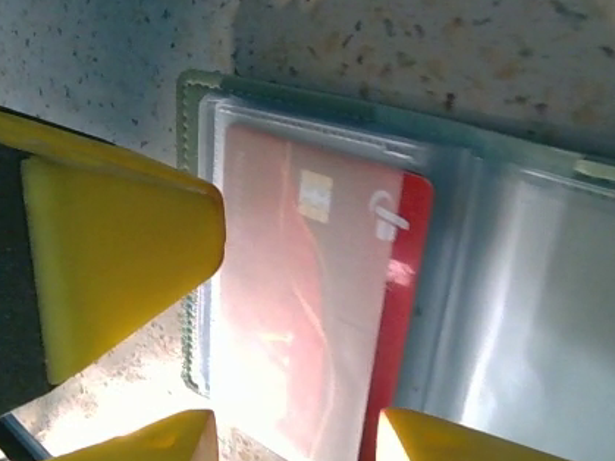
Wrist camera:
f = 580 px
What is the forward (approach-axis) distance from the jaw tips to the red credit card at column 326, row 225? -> 0.046 m
